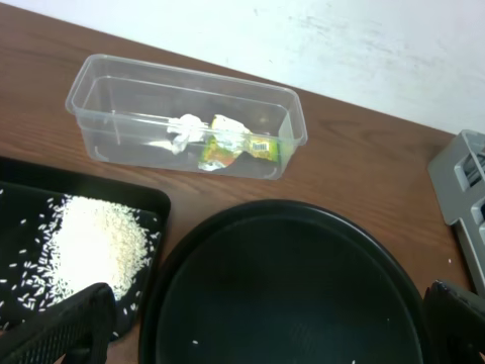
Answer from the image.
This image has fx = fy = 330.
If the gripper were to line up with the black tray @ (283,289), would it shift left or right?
Right.

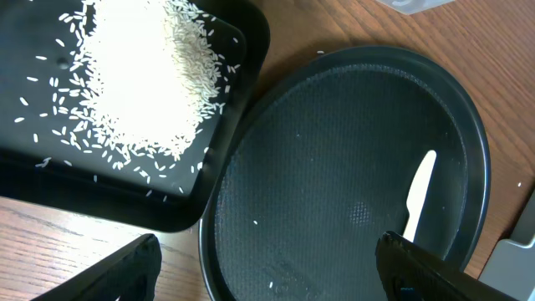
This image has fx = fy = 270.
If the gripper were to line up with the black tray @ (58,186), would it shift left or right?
Left.

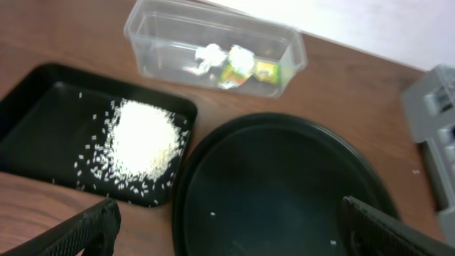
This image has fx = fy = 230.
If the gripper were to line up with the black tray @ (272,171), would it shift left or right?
Right.

